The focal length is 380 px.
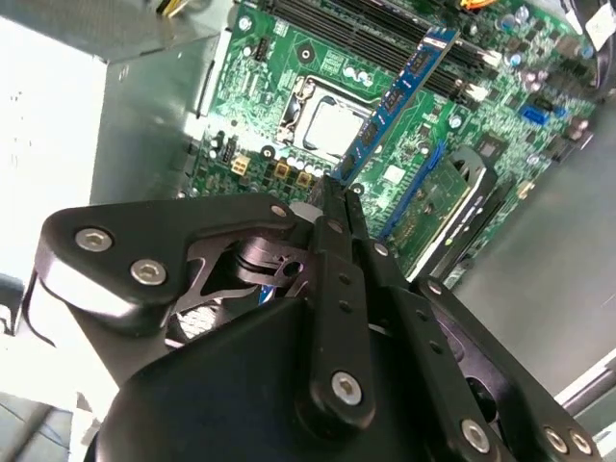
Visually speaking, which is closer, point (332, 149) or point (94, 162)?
point (94, 162)

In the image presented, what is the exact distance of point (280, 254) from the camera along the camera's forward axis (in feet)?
0.378

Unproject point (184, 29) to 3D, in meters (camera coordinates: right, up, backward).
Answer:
(-0.072, 0.117, -0.223)

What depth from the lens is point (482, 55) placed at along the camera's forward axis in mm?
228

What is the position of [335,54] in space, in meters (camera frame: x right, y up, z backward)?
(0.019, 0.115, -0.251)

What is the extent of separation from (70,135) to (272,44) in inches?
6.06

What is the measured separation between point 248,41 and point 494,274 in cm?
25.0

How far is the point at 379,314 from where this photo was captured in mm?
104

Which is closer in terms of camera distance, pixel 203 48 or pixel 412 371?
pixel 412 371

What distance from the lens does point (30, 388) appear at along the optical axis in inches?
18.78

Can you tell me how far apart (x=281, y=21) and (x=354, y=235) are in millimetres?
175

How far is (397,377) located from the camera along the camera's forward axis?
0.082 meters

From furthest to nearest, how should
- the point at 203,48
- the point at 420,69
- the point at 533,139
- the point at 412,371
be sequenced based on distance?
1. the point at 533,139
2. the point at 203,48
3. the point at 420,69
4. the point at 412,371

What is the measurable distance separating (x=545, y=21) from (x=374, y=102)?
11.2 cm

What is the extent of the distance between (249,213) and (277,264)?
0.061 feet

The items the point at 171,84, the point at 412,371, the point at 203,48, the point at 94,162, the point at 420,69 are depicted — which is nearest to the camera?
the point at 412,371

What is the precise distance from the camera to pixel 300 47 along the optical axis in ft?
0.819

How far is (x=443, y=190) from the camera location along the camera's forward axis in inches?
9.53

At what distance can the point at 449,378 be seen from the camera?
0.255 ft

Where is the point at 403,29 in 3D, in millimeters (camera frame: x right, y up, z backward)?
(61, 124, -236)

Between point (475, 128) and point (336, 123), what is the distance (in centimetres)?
9.9

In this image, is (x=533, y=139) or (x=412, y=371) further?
(x=533, y=139)

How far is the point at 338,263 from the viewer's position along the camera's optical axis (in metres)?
0.101
